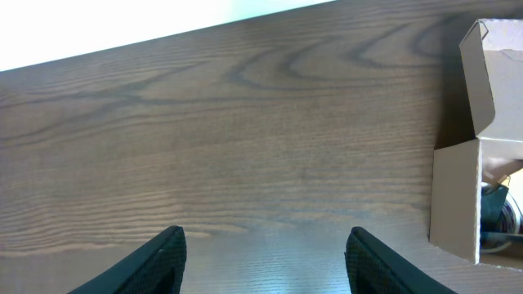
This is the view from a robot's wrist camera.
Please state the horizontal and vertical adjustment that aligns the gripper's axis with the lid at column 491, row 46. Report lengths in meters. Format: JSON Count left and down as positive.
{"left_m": -0.291, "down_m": -0.041}

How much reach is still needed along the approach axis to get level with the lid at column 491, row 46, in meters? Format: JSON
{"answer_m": 0.287}

